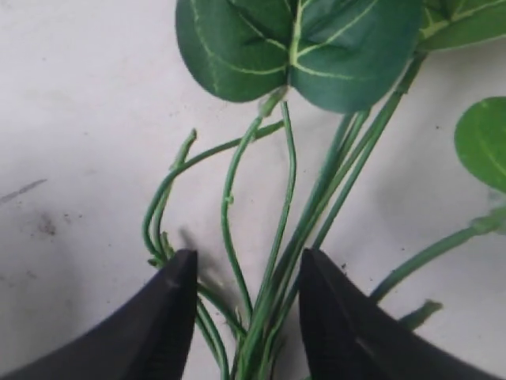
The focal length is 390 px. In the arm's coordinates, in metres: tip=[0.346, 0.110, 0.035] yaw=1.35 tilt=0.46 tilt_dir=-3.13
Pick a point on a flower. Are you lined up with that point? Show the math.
Flower: pixel (278, 238)
Spot straight below the gripper: (262, 256)
Error right in the image ≈ 0.006 m
Error up in the image ≈ 0.009 m
Image right, in the arm's axes = (cos(yaw), sin(yaw)) = (cos(1.35), sin(1.35)) = (0.219, 0.976)
Image up, in the arm's axes = (-sin(yaw), cos(yaw)) = (-0.976, 0.219)
Move = error right · image right + error up · image up = 0.006 · (0.219, 0.976) + 0.009 · (-0.976, 0.219) = (-0.007, 0.008) m
Target = tip + move = (0.346, 0.110) + (-0.007, 0.008) = (0.339, 0.118) m
Length of the move = √((-0.007)² + 0.008²) = 0.011 m
Lined up (within 0.02 m)? 0.011 < 0.02, so yes
